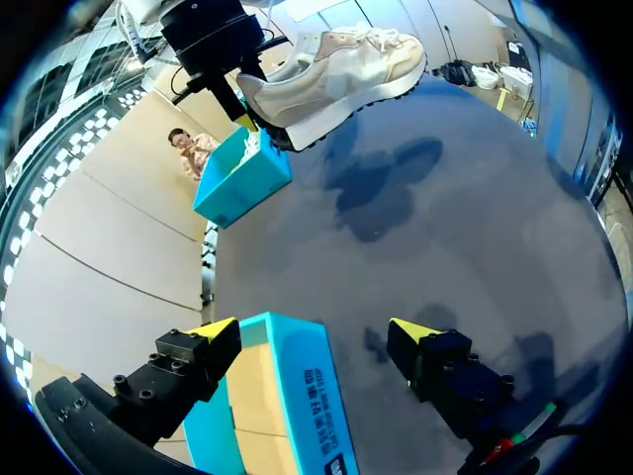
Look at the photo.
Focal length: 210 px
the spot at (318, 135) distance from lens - 0.229 m.
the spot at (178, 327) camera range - 1.378 m.
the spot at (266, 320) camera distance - 0.247 m.
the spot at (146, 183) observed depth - 1.631 m.
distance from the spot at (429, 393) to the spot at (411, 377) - 0.017 m.
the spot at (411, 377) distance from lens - 0.069 m.
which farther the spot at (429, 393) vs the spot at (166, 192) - The spot at (166, 192).
